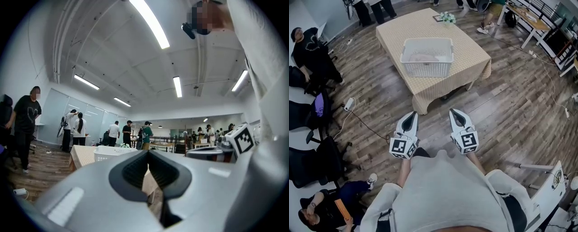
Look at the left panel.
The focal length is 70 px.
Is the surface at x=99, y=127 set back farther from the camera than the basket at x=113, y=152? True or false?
true
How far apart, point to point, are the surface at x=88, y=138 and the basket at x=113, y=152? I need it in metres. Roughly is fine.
3.60 m
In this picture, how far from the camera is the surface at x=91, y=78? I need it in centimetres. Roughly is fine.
277 cm
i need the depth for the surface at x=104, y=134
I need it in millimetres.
3557 mm
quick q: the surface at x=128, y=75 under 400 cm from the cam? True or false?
true
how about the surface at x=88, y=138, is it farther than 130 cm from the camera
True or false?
true
